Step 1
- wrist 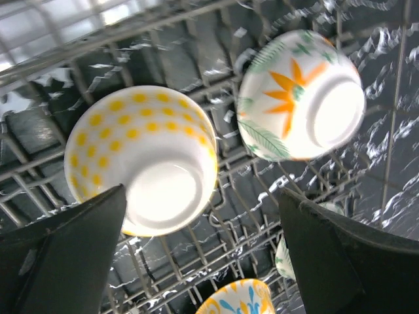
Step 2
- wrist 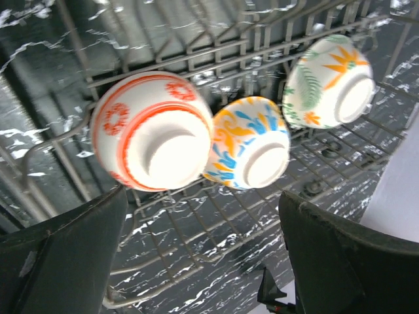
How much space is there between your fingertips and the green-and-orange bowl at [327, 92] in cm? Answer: Approx. 20.7 cm
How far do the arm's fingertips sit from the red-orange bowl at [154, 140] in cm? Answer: Approx. 6.2 cm
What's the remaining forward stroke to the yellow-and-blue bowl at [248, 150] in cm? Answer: Approx. 9.1 cm
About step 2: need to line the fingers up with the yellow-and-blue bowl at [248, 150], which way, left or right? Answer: Right
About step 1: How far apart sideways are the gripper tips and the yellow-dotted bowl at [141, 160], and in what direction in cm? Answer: Left: 3.7 cm
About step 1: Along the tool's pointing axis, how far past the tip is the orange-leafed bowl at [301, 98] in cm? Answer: Approx. 7.7 cm
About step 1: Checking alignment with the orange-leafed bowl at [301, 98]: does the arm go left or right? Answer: Right
